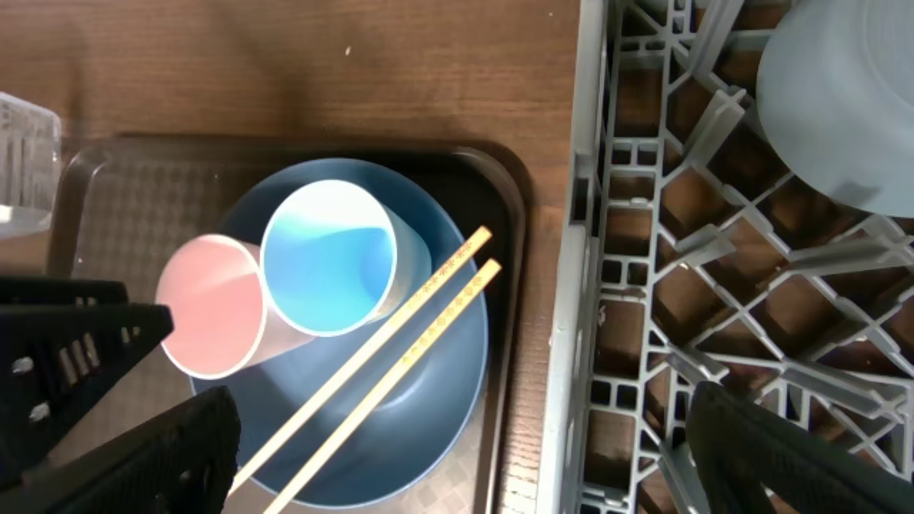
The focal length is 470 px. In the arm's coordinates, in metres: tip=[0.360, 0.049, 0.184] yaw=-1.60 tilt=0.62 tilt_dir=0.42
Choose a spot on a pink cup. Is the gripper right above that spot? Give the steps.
Pink cup: at (230, 334)
Spot straight below the gripper: (550, 351)
Error right in the picture ≈ -0.155 m
Error up in the picture ≈ 0.010 m
Picture right, in the arm's axes = (cos(yaw), sin(yaw)) = (cos(-1.60), sin(-1.60)) = (-0.029, -1.000)
Picture up, in the arm's axes = (-sin(yaw), cos(yaw)) = (1.000, -0.029)
Move = error right * picture right + error up * picture up = -0.155 * (-0.029, -1.000) + 0.010 * (1.000, -0.029) = (0.014, 0.155) m
New position = tip + move = (0.360, 0.049) + (0.014, 0.155) = (0.374, 0.204) m
Distance to move = sqrt(0.014^2 + 0.155^2) = 0.156 m
Lined up (within 0.02 m)? 0.156 >= 0.02, so no
